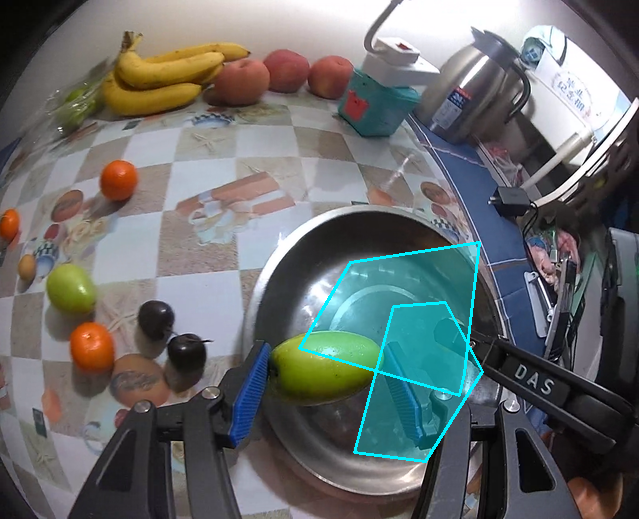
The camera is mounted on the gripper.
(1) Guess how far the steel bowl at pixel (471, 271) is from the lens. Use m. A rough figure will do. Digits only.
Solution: 0.21
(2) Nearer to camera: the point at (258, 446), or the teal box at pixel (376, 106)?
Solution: point at (258, 446)
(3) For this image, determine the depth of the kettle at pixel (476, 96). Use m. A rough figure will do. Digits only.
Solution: 0.28
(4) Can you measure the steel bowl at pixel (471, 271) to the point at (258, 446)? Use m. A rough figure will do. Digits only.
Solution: 0.24
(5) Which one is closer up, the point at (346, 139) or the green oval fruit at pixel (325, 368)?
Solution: green oval fruit at pixel (325, 368)
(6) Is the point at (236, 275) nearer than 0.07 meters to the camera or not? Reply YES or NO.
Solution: NO
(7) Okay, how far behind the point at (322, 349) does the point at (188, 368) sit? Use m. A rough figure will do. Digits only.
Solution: 0.02
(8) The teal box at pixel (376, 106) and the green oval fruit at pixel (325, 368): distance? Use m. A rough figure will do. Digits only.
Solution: 0.30
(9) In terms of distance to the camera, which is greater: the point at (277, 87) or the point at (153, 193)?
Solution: point at (277, 87)
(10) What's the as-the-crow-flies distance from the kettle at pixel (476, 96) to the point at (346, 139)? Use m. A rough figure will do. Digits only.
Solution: 0.29
